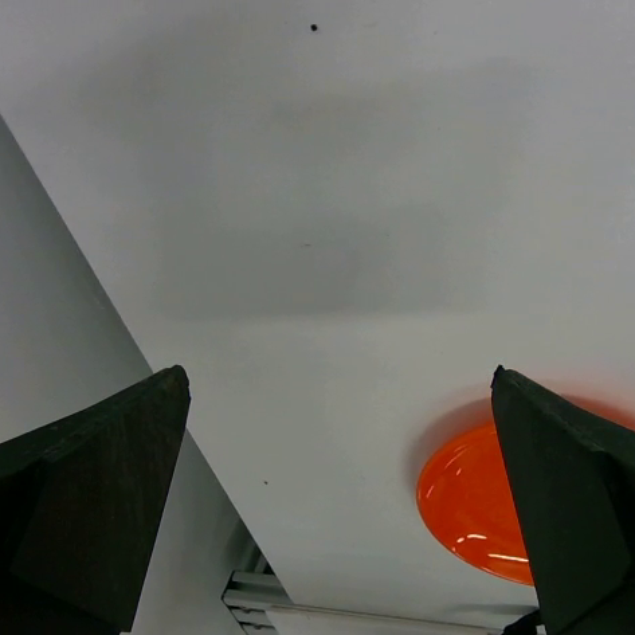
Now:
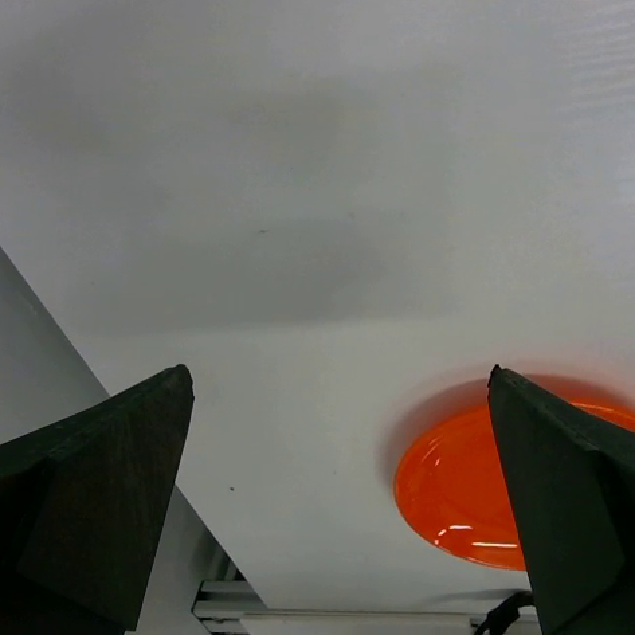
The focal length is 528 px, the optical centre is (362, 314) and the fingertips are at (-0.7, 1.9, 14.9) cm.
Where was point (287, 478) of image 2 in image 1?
[317, 476]
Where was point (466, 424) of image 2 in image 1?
[488, 436]
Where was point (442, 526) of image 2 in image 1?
[460, 535]
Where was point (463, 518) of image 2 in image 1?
[482, 528]
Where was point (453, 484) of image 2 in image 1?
[473, 494]
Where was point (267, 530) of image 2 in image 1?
[296, 526]
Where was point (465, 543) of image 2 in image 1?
[482, 553]
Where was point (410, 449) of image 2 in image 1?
[433, 456]
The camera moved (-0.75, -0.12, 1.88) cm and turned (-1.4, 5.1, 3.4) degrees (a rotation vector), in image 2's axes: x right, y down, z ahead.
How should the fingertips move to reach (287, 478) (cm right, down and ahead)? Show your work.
In image 1: (317, 476)
Lens distortion: small
With the camera's turn undone = (317, 476) rotated by (1.4, -5.1, -3.4) degrees = (279, 467)
Shift in y = 467 - 478 = -11 px
Pixels from centre = 467 - 314 = 153 px
Depth = (focal length * move down - pixels from centre * move ahead) / shift = (528 * (-0.12) - 153 * 1.88) / (-11) = (-63.36 - 287.64) / (-11) = -351 / (-11) = 31.9 cm
Right of the camera = (x - centre x) * depth / focal length = (287 - 362) * 31.9 / 528 = -4.5 cm
Down from the camera = (y - centre y) * depth / focal length = (478 - 314) * 31.9 / 528 = 9.9 cm
From the fingertips = (right, down, depth) - fingertips = (-4.5, 9.9, 31.9) - (-0.7, 1.9, 14.9) = (-3.8, 8.0, 17.0) cm
Between the fingers? no
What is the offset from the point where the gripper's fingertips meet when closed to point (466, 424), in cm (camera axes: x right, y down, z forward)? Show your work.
In image 1: (488, 436)
Lens distortion: small
With the camera's turn undone = (488, 436) rotated by (1.4, -5.1, -3.4) degrees = (445, 414)
Shift in x = 445 - 466 = -21 px
Pixels from centre = 445 - 362 = 83 px
Depth = (focal length * move right - pixels from centre * move ahead) / shift = (528 * (-0.75) - 83 * 1.88) / (-21) = (-396 - 156.04) / (-21) = -552.04 / (-21) = 26.3 cm
Right of the camera = (x - centre x) * depth / focal length = (466 - 362) * 26.3 / 528 = 5.2 cm
Down from the camera = (y - centre y) * depth / focal length = (424 - 314) * 26.3 / 528 = 5.5 cm
From the fingertips = (right, down, depth) - fingertips = (5.2, 5.5, 26.3) - (-0.7, 1.9, 14.9) = (5.9, 3.6, 11.4) cm
Between the fingers? no
